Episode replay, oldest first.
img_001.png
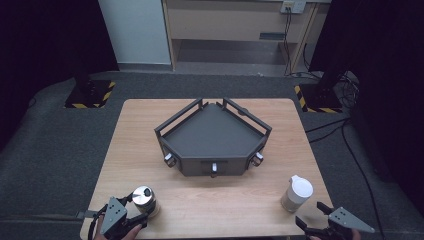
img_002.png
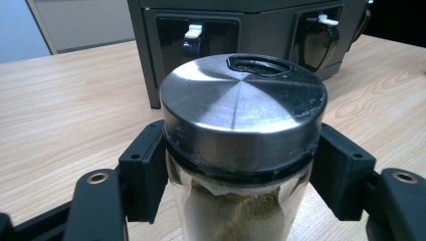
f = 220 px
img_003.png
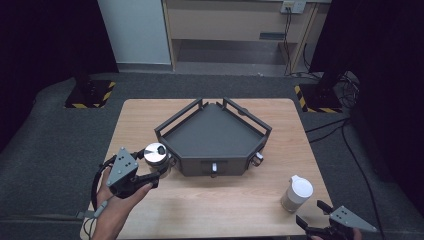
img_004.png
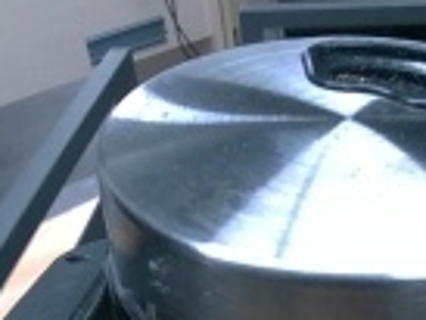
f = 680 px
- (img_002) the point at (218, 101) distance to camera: 6.3 centimetres
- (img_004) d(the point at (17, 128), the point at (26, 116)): 6.2 centimetres
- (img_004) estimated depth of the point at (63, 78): 161.1 centimetres
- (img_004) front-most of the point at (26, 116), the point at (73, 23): the point at (73, 23)
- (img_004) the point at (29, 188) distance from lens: 25.1 centimetres
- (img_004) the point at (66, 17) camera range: 155.1 centimetres
